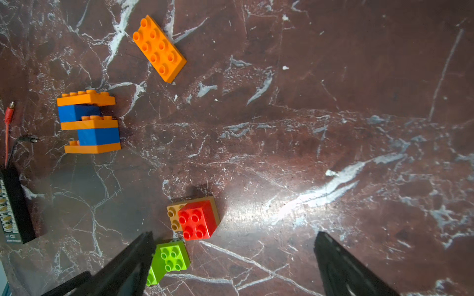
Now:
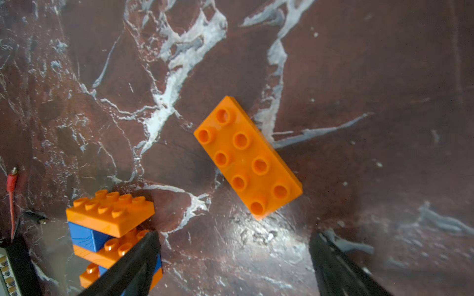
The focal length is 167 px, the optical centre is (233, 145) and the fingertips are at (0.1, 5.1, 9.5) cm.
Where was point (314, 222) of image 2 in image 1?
[193, 80]
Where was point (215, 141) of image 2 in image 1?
[141, 37]
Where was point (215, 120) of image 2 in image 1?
[141, 26]
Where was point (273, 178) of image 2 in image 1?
[167, 51]
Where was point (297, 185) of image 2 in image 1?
[179, 54]
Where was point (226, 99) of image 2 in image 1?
[146, 16]
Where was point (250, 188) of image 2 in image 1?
[158, 59]
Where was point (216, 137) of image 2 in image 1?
[141, 35]
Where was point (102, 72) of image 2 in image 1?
[82, 16]
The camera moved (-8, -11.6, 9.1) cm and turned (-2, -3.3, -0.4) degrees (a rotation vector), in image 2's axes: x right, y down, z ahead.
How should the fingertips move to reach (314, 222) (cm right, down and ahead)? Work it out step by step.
Same point in image 1: (193, 80)
Lens distortion: small, but non-square pixels can throw off triangulation
Depth ≈ 9.6 cm
Right of the camera ≈ 4.7 cm
Down from the camera ≈ 4.2 cm
Offset = (right, down, depth) - fingertips = (4.7, 4.2, 9.6) - (0.1, 5.1, 9.5) = (4.6, -0.9, 0.1) cm
Would the fingertips close on that exact spot? maybe
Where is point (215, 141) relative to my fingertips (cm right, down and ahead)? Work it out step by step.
Same point in image 1: (141, 37)
Lens distortion: small, but non-square pixels can throw off triangulation
Depth ≈ 9.9 cm
Right of the camera = (x - centre x) · depth / focal length = (215 - 233) · 9.9 / 167 = -1.1 cm
Down from the camera = (y - centre y) · depth / focal length = (141 - 145) · 9.9 / 167 = -0.2 cm
Offset = (right, down, depth) - fingertips = (-1.1, -0.2, 9.9) - (0.1, 5.1, 9.5) = (-1.2, -5.3, 0.4) cm
Would the fingertips close on that exact spot? no
